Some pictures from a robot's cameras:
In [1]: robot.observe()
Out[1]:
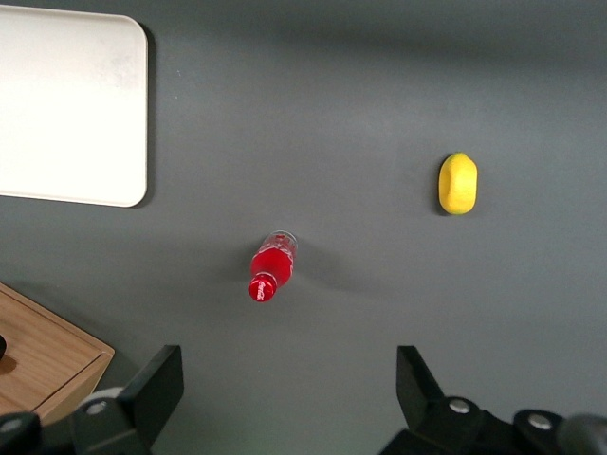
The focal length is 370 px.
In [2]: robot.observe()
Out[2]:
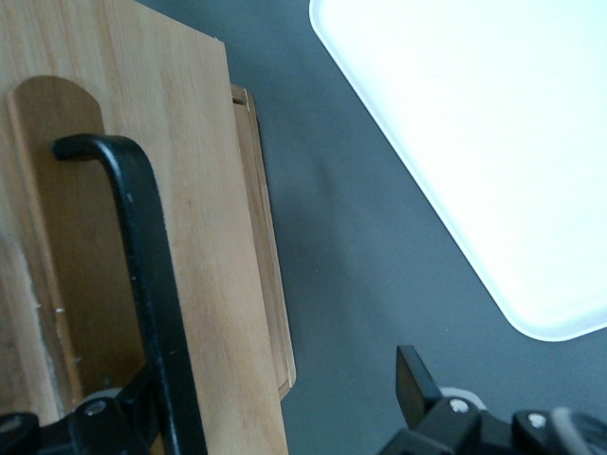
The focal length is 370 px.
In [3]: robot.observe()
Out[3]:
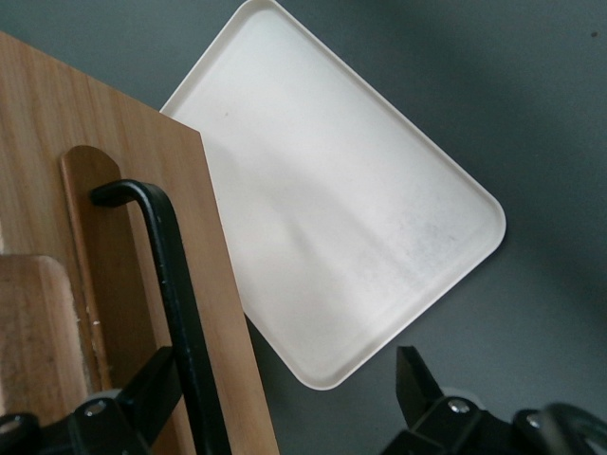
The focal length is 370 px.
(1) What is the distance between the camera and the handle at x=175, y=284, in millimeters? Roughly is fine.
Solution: roughly 139mm
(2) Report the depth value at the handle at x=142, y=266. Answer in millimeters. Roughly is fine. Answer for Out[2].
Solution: roughly 109mm
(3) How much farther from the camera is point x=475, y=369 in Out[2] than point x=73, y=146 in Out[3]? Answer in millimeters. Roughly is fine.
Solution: 186mm
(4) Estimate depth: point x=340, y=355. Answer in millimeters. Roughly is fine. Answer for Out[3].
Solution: roughly 389mm
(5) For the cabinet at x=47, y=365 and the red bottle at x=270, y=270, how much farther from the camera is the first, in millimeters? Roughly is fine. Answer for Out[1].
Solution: roughly 105mm
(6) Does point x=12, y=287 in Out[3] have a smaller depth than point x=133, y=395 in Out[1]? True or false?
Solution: false
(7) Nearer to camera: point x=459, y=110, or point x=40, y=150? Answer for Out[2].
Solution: point x=40, y=150
